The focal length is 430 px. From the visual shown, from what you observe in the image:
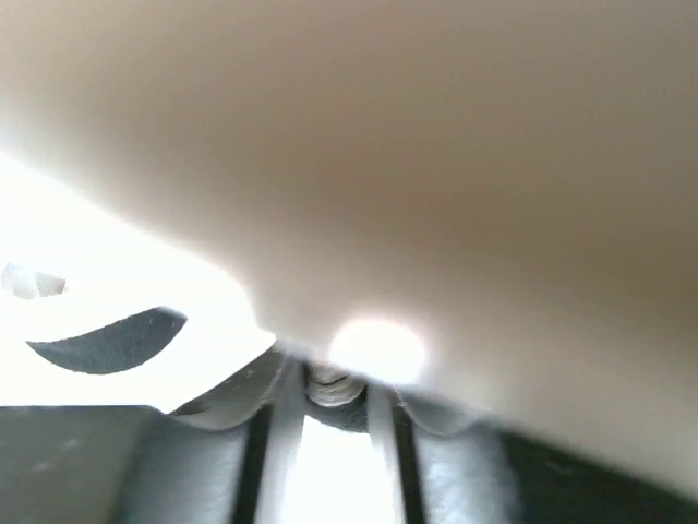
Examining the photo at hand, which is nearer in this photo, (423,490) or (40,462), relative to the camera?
(40,462)

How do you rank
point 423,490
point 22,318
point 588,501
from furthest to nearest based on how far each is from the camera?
point 22,318, point 423,490, point 588,501

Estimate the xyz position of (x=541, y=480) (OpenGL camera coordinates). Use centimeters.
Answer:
(1.4, -1.5, -3.0)

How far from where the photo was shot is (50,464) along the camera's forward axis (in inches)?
1.22

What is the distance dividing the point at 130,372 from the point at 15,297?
0.049 meters

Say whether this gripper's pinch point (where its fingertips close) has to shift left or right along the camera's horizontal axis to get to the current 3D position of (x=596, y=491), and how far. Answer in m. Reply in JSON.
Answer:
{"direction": "right", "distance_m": 0.021}

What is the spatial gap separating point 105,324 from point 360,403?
0.089 metres

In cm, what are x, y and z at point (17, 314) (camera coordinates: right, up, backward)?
(-10.5, -1.6, -13.4)

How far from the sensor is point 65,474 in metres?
0.031

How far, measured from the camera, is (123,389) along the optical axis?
171 millimetres

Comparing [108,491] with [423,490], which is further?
[423,490]

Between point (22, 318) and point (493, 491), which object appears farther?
point (22, 318)

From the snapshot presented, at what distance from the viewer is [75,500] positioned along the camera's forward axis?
0.029m

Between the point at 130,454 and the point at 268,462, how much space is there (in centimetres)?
2.7

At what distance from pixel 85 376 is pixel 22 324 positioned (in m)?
0.037

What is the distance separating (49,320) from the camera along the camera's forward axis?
0.135 meters

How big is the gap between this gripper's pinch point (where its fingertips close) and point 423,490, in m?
0.099

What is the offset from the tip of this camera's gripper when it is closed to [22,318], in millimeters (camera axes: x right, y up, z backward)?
(-100, 3, 15)

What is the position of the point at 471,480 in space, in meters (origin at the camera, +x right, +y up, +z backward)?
(0.010, -0.017, -0.034)

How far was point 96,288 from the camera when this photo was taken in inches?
5.44

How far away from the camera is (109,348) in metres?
0.151

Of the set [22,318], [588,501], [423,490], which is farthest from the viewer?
[22,318]

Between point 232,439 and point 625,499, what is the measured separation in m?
0.034

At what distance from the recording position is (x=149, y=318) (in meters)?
0.152

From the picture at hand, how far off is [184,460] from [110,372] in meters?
0.150

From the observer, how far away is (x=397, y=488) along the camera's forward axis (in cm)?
6.1
